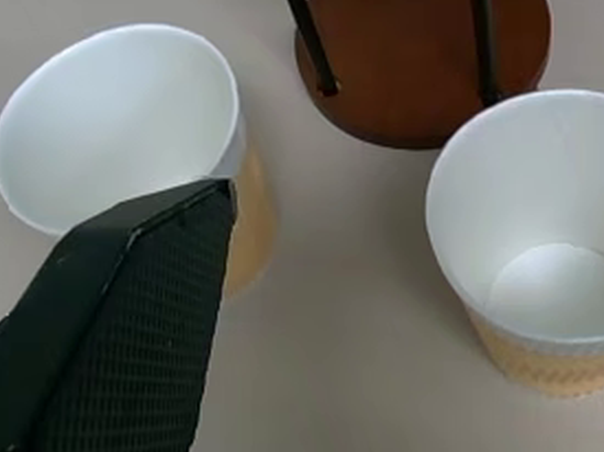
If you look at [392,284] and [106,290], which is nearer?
[106,290]

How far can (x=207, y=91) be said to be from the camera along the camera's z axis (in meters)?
0.277

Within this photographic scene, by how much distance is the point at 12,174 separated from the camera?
262mm

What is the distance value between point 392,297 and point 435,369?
31 millimetres

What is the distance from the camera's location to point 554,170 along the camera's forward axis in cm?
25.3

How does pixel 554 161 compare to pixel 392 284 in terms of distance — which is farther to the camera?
pixel 392 284

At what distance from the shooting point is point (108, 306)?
2.91 inches

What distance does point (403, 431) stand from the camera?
0.962 feet

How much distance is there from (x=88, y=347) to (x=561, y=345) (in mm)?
158

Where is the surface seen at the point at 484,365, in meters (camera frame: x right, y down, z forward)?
(0.062, 0.048, 0.295)

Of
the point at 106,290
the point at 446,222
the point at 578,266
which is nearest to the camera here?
the point at 106,290

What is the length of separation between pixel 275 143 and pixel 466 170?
125mm

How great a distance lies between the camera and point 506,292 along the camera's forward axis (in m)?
0.301

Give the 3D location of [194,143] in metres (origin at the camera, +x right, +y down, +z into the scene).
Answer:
(-0.035, -0.028, 0.296)

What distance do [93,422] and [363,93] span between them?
0.914 ft

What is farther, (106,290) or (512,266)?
(512,266)

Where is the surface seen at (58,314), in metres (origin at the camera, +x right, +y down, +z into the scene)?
(-0.019, 0.007, 0.073)

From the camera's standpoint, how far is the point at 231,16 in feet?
1.260

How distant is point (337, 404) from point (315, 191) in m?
0.082

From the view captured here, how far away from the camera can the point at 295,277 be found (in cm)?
32.5

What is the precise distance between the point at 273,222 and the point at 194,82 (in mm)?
67

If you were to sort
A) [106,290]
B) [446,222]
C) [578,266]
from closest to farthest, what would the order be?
[106,290] → [446,222] → [578,266]

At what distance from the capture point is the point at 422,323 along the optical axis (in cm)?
30.6
